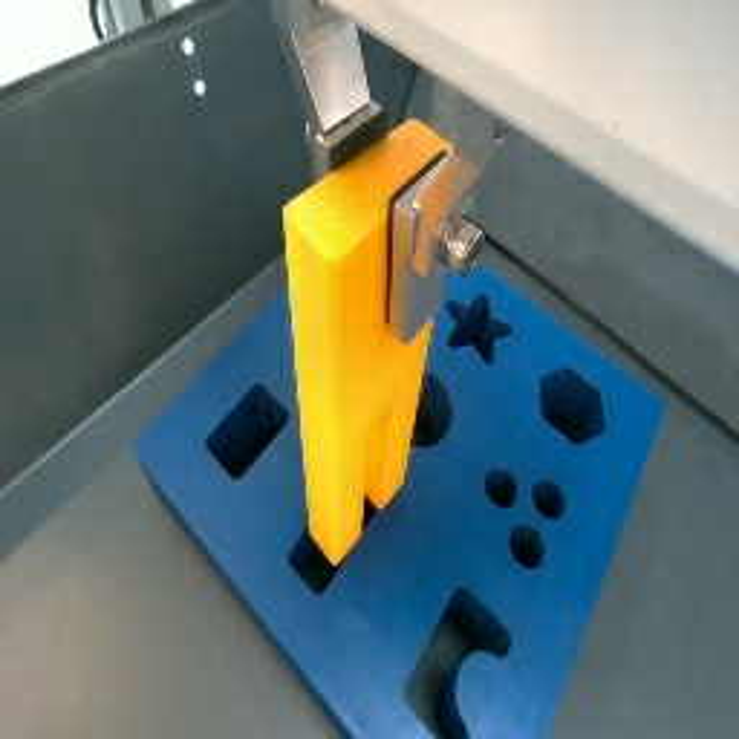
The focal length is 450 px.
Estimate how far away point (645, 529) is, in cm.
29.6
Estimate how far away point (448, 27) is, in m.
0.075
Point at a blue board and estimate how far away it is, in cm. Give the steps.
Position in the image: (463, 607)
Opposite edges: (282, 648), (579, 337)
Span in pixels = √((579 - 282)² + (648 - 337)²) = 430 px
Physical span ≈ 23.4 cm
Distance from the camera = focal length × physical span / span in pixels = 450 × 23.4 / 430 = 24.5 cm
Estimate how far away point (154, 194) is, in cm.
29.8
